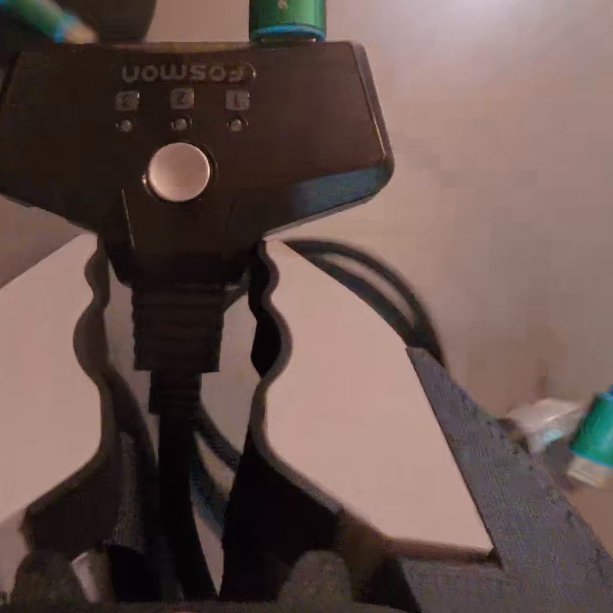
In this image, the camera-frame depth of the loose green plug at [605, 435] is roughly 0.255 m.
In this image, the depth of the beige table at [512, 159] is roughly 0.307 m.
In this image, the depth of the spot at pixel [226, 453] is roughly 0.198 m.
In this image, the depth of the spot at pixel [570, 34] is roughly 0.359 m.
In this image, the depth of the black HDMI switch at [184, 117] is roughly 0.121 m.
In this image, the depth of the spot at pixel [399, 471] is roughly 0.077 m.
